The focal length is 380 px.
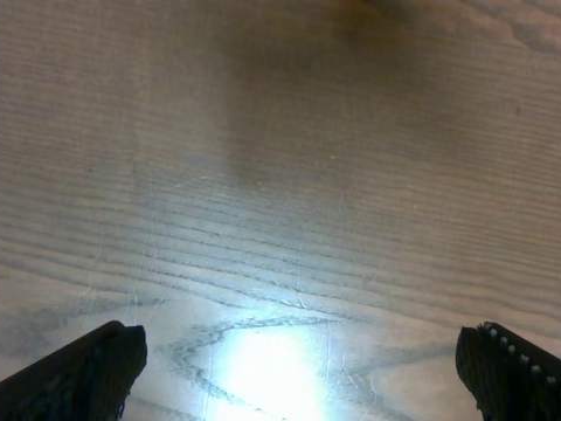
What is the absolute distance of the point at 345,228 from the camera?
0.226 meters

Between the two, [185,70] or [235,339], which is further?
[235,339]

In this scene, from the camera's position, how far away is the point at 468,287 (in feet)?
0.763

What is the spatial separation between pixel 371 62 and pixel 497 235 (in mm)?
131

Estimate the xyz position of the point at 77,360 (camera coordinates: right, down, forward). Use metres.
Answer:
(-0.040, 0.029, 0.076)

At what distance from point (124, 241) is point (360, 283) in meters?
0.141

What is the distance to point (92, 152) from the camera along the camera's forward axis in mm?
217

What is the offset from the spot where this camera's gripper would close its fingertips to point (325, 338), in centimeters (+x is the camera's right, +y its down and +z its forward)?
(2.3, 4.6, 14.0)

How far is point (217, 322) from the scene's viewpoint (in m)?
0.232

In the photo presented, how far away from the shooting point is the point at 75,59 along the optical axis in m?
0.210

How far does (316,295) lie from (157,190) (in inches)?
4.40

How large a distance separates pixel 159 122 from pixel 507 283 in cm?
23.4

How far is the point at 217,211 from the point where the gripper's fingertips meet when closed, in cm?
13.8

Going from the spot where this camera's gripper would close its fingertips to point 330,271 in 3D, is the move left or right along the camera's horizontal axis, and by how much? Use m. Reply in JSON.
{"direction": "right", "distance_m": 0.025}

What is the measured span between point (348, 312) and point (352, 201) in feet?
0.227

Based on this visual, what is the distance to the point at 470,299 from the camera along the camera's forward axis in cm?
23.4

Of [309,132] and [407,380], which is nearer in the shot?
[309,132]

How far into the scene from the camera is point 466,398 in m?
0.243

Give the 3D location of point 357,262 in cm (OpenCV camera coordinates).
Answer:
(4.7, 3.2, 22.9)

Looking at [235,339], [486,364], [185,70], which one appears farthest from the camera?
[235,339]

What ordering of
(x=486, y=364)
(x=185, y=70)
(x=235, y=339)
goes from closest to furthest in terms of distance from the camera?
1. (x=486, y=364)
2. (x=185, y=70)
3. (x=235, y=339)

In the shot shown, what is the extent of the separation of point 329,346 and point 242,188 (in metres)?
0.112

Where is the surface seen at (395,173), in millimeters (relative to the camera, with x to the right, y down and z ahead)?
(69, -22, 222)

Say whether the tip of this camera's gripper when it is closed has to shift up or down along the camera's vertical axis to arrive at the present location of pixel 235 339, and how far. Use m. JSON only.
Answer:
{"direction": "down", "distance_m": 0.045}

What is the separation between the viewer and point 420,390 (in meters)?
0.241

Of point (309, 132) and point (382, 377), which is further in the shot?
point (382, 377)

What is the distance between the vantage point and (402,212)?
225 mm
